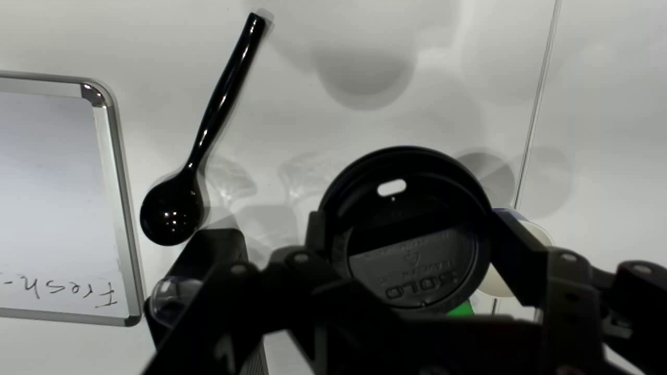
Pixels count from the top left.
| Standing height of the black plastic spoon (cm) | 2.5 |
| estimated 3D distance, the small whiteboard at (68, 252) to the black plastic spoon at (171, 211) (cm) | 14.4 |
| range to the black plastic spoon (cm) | 37.9 |
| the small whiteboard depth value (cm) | 41.8 |
